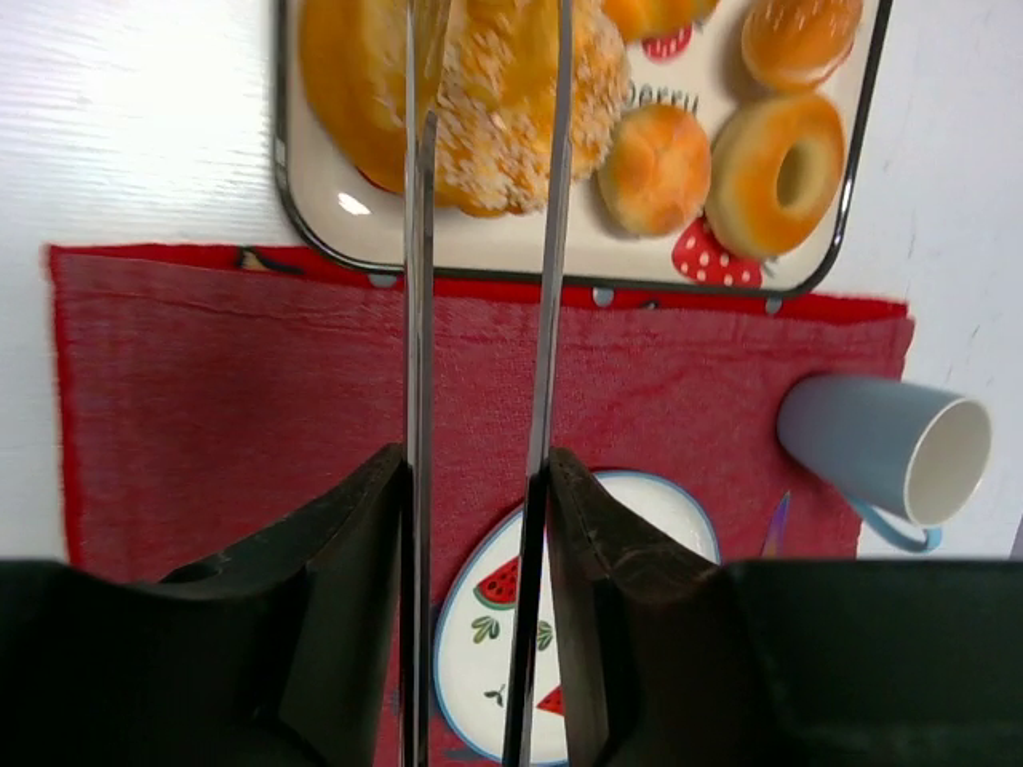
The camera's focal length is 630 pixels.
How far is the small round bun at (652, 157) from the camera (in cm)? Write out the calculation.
Physical span ~ 6.4 cm
Edge pixels: (652, 106), (652, 235)
Span in the image = 235 - 106 = 129 px
Distance = focal length * physical span / span in the image = 630 * 6.4 / 129 = 31.3 cm
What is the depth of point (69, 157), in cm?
24.7
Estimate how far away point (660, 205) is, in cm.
32.4
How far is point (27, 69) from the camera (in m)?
0.236
